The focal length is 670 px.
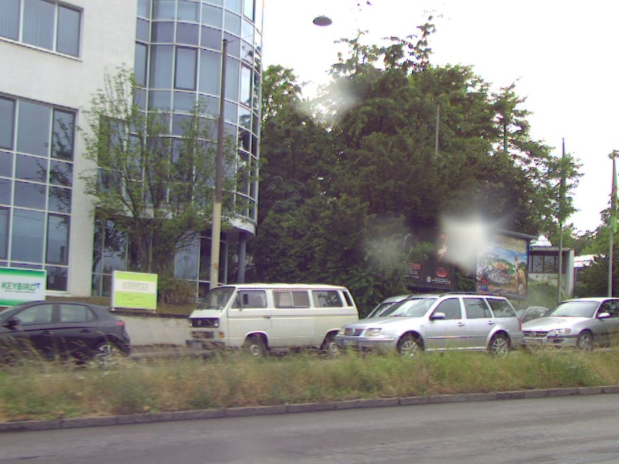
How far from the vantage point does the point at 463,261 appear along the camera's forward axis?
29571mm

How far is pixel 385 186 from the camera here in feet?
84.7

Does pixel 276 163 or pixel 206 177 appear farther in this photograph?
pixel 276 163

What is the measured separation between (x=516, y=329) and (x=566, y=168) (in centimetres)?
2175

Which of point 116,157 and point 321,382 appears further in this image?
point 116,157

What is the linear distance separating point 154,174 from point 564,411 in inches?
595

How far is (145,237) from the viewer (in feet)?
72.3

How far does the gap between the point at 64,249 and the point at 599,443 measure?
1848cm

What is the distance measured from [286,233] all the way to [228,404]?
19.7 metres

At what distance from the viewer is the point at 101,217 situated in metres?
21.6

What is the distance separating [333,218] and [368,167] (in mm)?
2326

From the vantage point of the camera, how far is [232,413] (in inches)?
367

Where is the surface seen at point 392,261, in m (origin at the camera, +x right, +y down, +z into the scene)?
(2.93, 1.03, 24.52)

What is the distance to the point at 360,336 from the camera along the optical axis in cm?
1321

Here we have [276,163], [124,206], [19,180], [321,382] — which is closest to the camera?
[321,382]

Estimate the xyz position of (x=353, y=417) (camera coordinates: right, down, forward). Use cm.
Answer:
(61, 246, 913)

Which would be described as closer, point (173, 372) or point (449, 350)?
point (173, 372)

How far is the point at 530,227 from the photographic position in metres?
31.6

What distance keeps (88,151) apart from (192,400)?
505 inches

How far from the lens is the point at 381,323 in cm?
1314

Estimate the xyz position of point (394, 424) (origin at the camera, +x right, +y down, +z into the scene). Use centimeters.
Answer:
(111, 242, 870)

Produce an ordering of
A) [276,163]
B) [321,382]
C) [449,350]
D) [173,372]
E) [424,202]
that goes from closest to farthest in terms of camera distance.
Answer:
[173,372] → [321,382] → [449,350] → [424,202] → [276,163]

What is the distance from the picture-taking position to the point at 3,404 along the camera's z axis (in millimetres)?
8054
